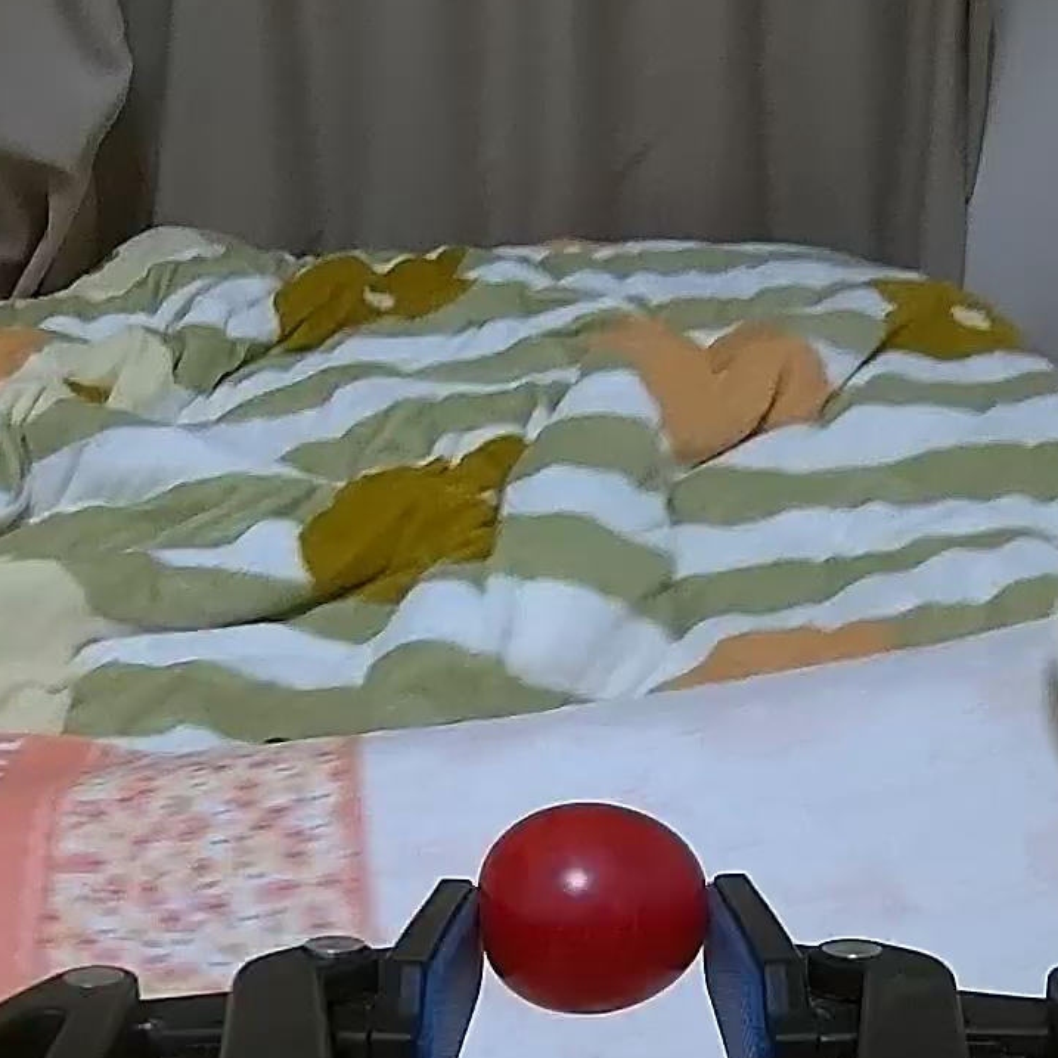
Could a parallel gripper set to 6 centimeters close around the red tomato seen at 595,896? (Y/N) Y.
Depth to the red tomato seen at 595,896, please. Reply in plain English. The photo places the red tomato seen at 595,896 at a depth of 14 centimeters.
